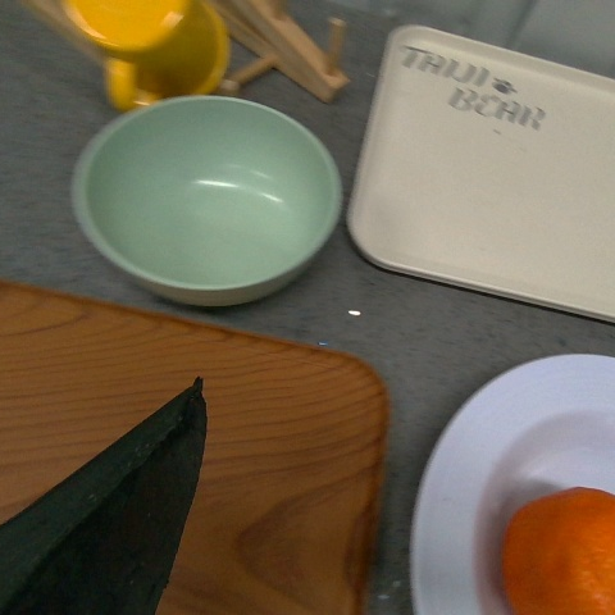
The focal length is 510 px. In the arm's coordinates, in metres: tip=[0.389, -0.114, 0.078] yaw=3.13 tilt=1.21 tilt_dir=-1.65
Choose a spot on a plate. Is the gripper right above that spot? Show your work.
Plate: pixel (536, 424)
Going straight down, the gripper lands at: (319, 586)
Gap right in the picture ≈ 0.110 m
Gap up in the picture ≈ 0.079 m
Picture right, in the arm's axes = (cos(yaw), sin(yaw)) = (cos(3.13), sin(3.13)) = (-1.000, 0.012)
Picture up, in the arm's axes = (-sin(yaw), cos(yaw)) = (-0.012, -1.000)
Move = gap right · picture right + gap up · picture up = 0.110 · (-1.000, 0.012) + 0.079 · (-0.012, -1.000) = (-0.111, -0.078) m
Target = tip + move = (0.389, -0.114) + (-0.111, -0.078) = (0.278, -0.192) m
Length of the move = √((-0.111)² + (-0.078)²) = 0.136 m
Lined up (within 0.02 m)? 0.136 ≥ 0.02, so no
